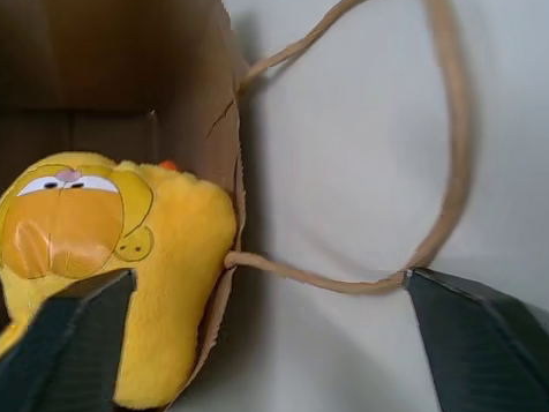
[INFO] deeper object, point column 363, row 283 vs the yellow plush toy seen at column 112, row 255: yellow plush toy seen at column 112, row 255
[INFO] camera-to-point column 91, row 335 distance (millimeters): 71
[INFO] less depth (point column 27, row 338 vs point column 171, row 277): point column 27, row 338
